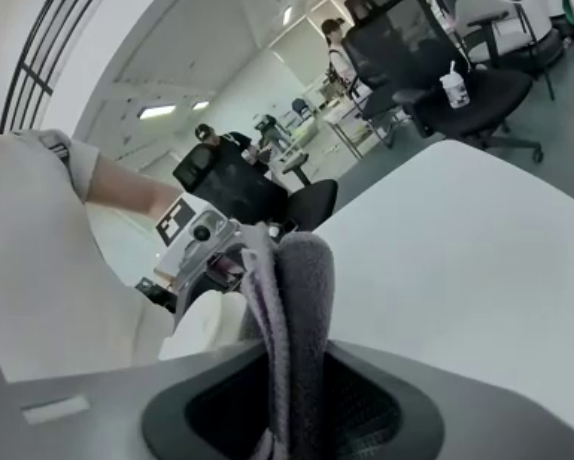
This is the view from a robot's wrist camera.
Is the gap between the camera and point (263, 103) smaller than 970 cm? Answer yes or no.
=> yes
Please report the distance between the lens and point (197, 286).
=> I'd estimate 21.7 cm.
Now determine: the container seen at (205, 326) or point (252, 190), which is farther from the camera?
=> Probably point (252, 190).
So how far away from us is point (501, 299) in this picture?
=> I'd estimate 15.6 cm.
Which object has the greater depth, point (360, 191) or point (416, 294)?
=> Point (360, 191) sits farther back.
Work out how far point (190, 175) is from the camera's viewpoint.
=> That's 132.5 cm.
